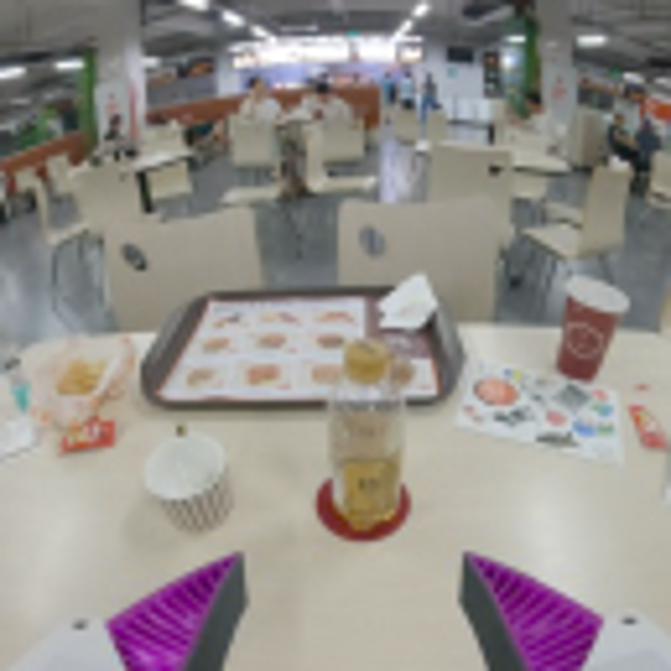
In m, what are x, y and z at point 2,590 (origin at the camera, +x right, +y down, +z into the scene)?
(-0.347, 0.241, 0.307)

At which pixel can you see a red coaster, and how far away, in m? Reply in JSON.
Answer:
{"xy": [366, 533], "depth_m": 0.384}

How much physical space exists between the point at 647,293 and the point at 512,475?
3077 mm

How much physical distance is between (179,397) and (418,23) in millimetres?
8290

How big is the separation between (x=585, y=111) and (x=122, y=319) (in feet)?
22.433

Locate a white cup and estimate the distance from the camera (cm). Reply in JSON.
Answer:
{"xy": [184, 475], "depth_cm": 39.2}

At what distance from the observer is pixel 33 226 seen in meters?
5.209

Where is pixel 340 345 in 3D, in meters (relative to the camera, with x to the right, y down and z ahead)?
(0.007, 0.014, 0.637)

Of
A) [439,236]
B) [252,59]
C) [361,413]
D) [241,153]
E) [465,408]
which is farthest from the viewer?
[252,59]

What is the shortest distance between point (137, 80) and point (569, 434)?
7.550m

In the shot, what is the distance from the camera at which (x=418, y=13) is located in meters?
6.294

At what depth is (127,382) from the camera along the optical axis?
593 mm

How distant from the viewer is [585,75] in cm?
576.8

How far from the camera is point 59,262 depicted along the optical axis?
3.608m

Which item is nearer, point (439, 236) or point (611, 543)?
point (611, 543)

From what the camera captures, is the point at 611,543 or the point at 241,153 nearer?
the point at 611,543

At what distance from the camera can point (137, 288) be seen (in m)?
0.939

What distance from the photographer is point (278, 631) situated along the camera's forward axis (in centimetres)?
30.2

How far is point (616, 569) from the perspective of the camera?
0.319 metres

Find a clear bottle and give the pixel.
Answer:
(366,439)
